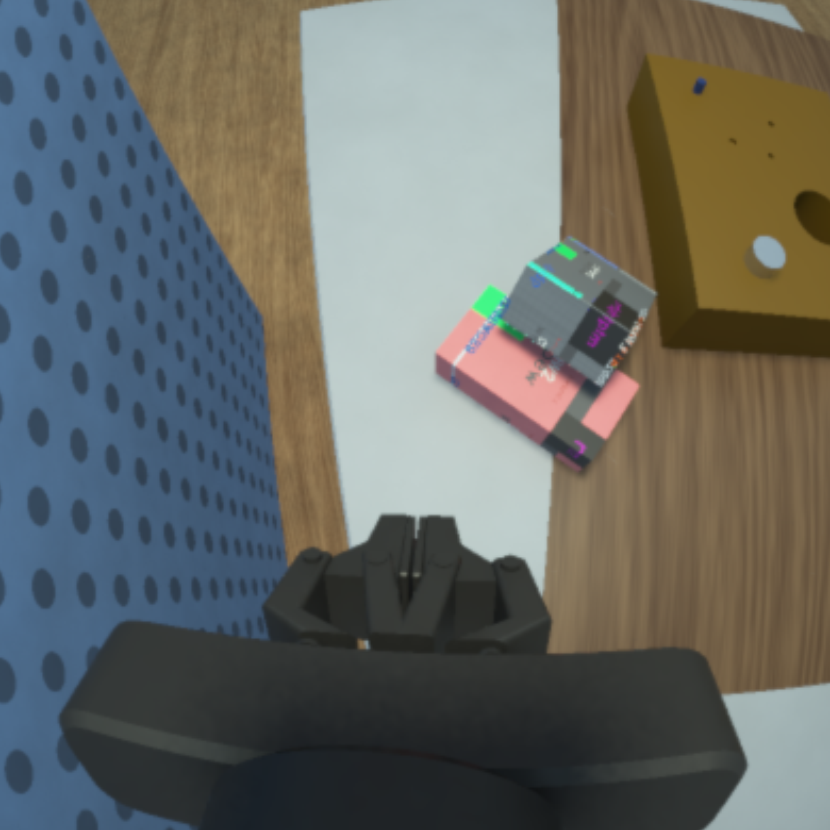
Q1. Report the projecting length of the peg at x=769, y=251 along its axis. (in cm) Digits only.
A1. 1.3

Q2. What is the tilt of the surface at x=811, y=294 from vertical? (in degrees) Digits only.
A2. 90

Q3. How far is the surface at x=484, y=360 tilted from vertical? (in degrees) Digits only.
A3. 90

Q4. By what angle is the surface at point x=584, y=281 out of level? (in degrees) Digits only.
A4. 40

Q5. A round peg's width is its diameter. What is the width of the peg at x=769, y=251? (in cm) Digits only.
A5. 2.2

